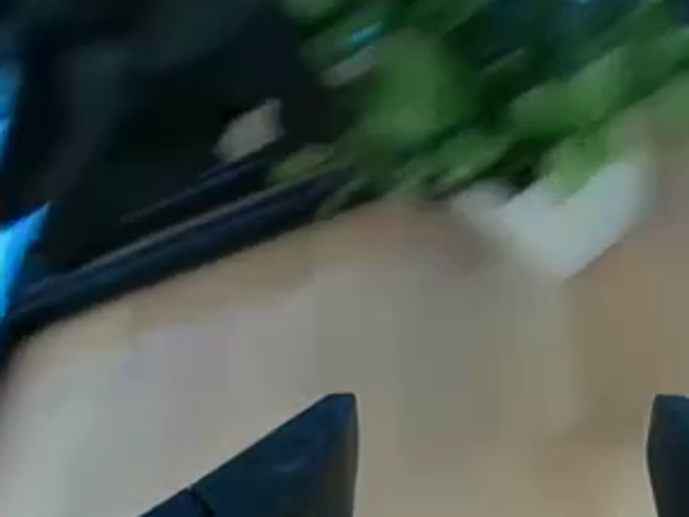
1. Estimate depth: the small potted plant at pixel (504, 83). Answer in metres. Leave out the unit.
0.279
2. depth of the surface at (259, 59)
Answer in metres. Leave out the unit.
0.252
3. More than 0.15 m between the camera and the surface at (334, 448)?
no
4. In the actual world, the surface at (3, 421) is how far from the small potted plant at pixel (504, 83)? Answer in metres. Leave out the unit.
0.409
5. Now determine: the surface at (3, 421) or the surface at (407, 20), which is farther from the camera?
surface at (3, 421)
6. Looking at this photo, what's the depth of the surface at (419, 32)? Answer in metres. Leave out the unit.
0.272
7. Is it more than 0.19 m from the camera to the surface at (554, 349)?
yes
